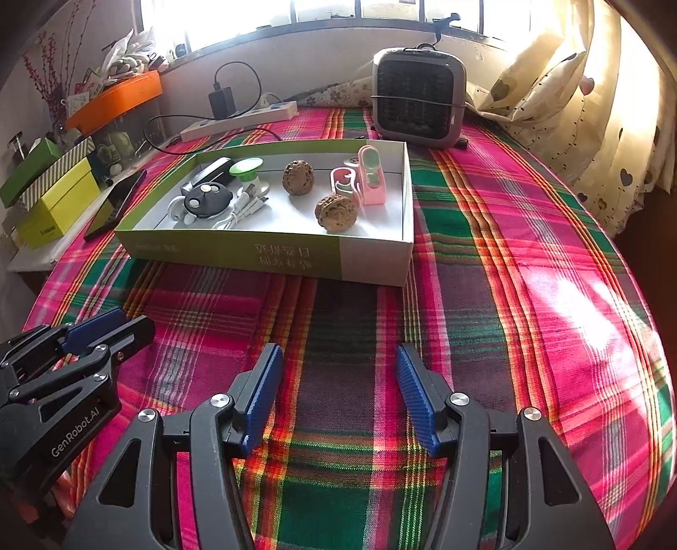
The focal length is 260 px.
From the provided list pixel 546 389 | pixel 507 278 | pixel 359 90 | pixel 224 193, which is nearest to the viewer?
pixel 546 389

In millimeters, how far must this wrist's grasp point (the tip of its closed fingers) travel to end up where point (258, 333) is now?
47

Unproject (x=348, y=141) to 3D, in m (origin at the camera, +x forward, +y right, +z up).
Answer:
(0.221, 0.011, 0.135)

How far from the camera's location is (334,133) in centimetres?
33.4

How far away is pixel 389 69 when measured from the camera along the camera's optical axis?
22.8 centimetres

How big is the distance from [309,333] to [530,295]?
0.146 metres

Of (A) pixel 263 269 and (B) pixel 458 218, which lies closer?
(A) pixel 263 269

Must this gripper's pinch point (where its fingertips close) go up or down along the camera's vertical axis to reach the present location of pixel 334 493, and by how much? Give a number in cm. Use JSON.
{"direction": "down", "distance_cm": 5.3}

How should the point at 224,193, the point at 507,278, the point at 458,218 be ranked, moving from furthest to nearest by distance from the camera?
the point at 224,193 → the point at 458,218 → the point at 507,278

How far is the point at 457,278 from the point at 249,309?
131 millimetres

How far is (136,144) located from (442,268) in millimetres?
697

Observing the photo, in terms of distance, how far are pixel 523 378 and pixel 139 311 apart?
0.255 metres

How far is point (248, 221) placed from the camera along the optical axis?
20.4cm

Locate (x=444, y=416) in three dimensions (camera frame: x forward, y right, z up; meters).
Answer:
(0.069, 0.034, -0.042)

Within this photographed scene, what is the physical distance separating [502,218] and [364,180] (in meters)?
0.127

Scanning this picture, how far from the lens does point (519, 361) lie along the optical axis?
11.4cm

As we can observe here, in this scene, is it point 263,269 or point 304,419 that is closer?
point 304,419

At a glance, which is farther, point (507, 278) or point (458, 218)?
point (458, 218)

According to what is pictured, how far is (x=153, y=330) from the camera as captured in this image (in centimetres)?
13.5

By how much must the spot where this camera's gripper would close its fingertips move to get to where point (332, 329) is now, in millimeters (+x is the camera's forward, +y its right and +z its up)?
(9, -3, 12)

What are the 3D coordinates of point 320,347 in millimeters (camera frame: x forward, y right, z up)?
(132, -9, -33)

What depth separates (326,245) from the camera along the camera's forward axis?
0.135m

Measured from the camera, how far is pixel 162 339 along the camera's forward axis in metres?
0.139

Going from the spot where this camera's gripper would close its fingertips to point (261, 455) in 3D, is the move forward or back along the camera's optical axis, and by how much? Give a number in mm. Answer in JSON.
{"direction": "back", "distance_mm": 32}

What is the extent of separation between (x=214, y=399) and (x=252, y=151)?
25.2cm

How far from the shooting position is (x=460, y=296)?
0.477 feet

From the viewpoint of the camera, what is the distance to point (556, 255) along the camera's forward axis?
16.1 cm
